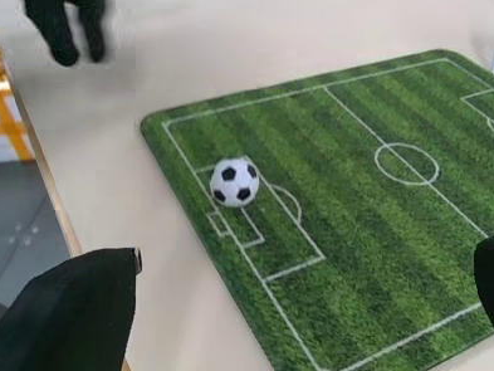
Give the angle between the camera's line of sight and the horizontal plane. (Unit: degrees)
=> about 40°
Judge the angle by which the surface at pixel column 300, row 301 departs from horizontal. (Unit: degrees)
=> about 1°
